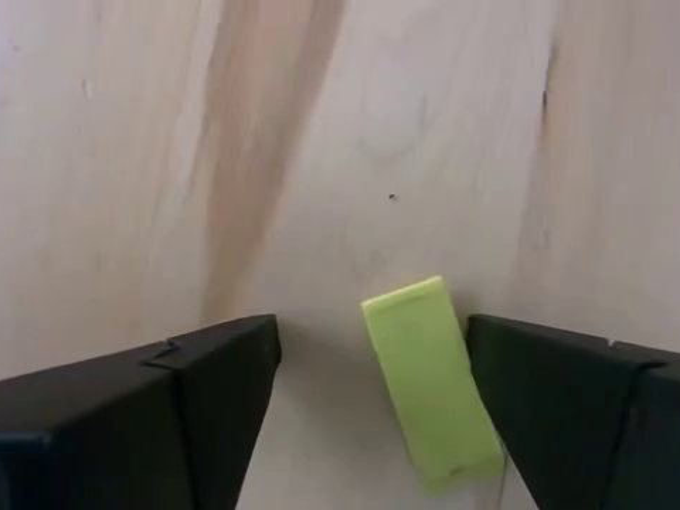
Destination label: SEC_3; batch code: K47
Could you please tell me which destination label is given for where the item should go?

The destination label is SEC_3.

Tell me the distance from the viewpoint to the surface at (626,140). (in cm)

11.4 centimeters

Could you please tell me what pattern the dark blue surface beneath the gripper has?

It's pale with wood grain, not dark blue.

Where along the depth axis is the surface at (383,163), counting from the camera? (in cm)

11.1 centimeters

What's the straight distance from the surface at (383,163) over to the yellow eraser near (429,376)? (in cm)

5.1 centimeters

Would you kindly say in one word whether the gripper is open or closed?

Open

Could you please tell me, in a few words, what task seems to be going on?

Grasping a small yellow-green block.

